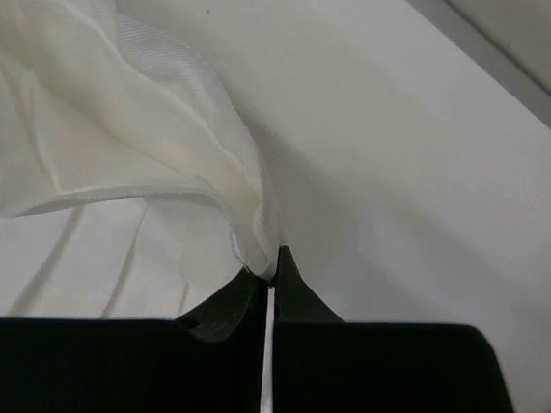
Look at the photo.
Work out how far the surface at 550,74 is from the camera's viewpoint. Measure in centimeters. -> Approximately 28.2 centimeters.
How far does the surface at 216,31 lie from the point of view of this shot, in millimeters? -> Approximately 273 millimeters.
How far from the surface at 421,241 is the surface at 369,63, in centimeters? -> Approximately 14.4 centimeters.
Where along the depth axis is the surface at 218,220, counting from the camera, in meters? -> Approximately 0.269 meters.
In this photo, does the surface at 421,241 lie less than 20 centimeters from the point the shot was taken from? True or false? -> False.
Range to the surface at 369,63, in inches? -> Approximately 11.1 inches.
